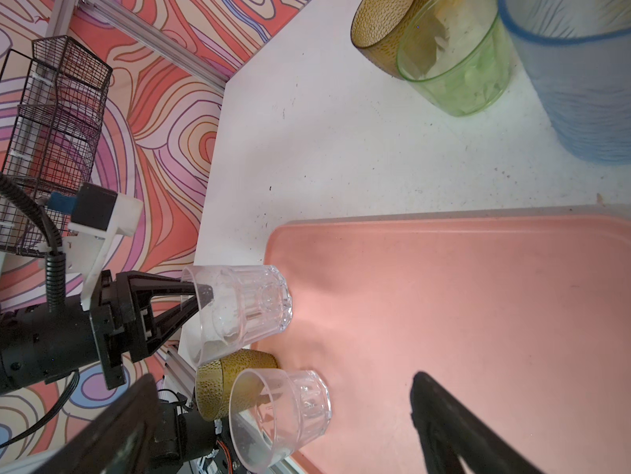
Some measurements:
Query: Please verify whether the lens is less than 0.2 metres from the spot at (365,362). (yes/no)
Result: No
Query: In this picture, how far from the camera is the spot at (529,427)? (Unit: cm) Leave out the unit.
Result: 20.2
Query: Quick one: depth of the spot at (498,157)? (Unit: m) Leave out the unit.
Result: 0.249
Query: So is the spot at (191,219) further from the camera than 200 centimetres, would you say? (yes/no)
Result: No
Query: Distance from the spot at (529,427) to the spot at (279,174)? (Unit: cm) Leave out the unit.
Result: 40.6
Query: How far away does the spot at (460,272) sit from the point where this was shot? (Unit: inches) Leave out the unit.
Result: 9.7
